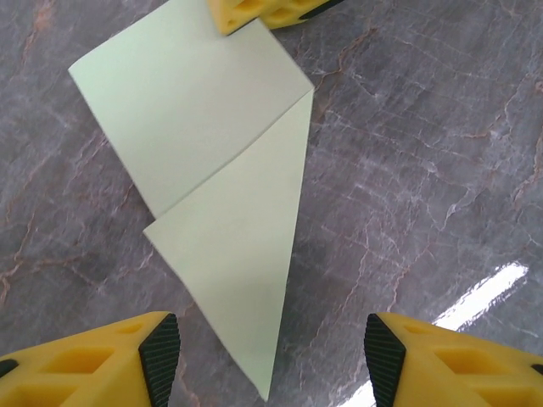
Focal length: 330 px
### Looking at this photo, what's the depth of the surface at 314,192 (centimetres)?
16.6 centimetres

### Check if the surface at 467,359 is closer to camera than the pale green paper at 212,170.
yes

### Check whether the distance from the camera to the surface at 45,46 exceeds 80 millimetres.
yes

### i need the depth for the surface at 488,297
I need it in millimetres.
150 millimetres

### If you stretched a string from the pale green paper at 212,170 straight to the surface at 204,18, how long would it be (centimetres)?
7.9 centimetres

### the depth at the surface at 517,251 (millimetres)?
153 millimetres

